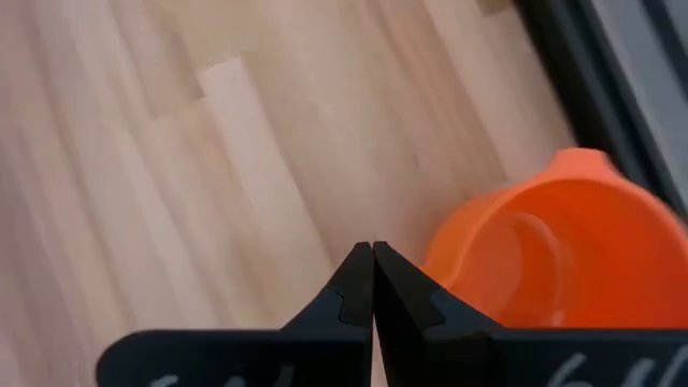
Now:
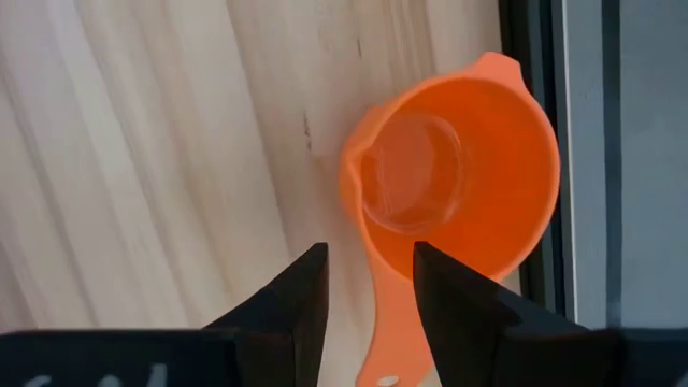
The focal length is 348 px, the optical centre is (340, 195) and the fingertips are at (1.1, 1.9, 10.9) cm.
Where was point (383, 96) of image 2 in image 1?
[451, 201]
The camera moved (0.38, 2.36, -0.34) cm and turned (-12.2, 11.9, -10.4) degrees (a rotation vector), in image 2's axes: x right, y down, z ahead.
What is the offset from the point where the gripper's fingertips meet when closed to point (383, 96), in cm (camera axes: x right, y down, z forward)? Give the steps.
Match in image 1: (451, 201)
Lens distortion: small
With the camera's turn undone = (451, 201) rotated by (12.2, -11.9, 10.4) degrees = (380, 141)
Parallax in y = 141 − 96 = 45 px
Pixels from centre = 141 − 195 = -54 px
Depth = (focal length × move down − pixels from centre × move ahead) / parallax = (348 × 2.36 − (-54) × (-0.34)) / 45 = (821.28 − 18.36) / 45 = 802.92 / 45 = 17.8 cm
Right of the camera = (x − centre x) × depth / focal length = (383 − 340) × 17.8 / 348 = 2.2 cm
Down from the camera = (y − centre y) × depth / focal length = (96 − 195) × 17.8 / 348 = -5.1 cm
From the fingertips = (right, down, depth) − fingertips = (2.2, -5.1, 17.8) − (1.1, 1.9, 10.9) = (1.1, -7.0, 6.9) cm
Would closing now pinch that exact spot? no
